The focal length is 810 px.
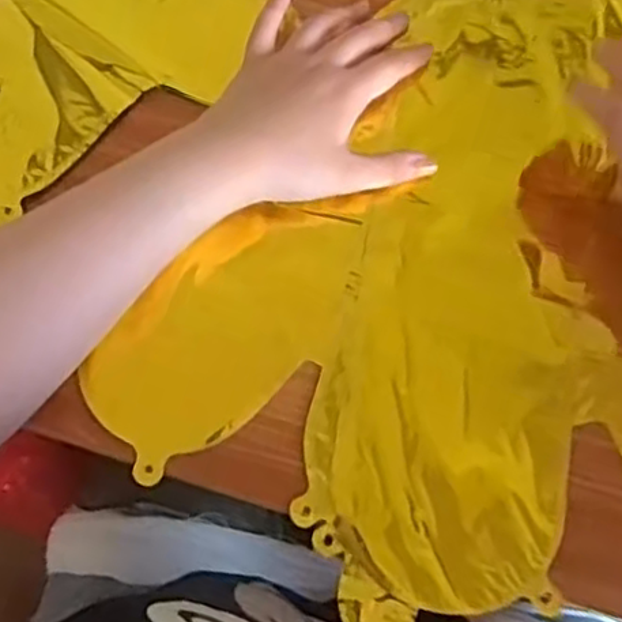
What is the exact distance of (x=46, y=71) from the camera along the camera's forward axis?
1.580 feet

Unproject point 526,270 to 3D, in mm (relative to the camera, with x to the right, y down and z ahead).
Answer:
(121, -25, 475)

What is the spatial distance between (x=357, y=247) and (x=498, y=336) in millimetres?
92

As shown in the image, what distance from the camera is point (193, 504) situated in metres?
0.67

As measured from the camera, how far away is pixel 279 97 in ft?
1.49

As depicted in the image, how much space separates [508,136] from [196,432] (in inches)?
10.24

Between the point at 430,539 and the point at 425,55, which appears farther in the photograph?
the point at 425,55

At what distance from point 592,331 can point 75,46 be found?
1.155ft

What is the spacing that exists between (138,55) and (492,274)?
25.7 centimetres

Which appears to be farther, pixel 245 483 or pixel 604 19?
pixel 604 19

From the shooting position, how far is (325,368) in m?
0.45

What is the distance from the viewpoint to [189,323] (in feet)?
1.52

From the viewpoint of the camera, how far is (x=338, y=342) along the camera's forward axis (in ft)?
1.51

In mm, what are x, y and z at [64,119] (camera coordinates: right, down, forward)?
(-152, -118, 476)

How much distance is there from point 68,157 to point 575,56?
0.32 metres

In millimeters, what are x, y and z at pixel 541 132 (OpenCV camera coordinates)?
(141, -112, 508)

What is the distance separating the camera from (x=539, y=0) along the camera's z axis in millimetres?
522

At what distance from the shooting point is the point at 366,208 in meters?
0.48

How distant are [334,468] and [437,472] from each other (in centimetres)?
5.4

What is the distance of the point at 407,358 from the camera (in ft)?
1.51

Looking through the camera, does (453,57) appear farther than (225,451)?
Yes
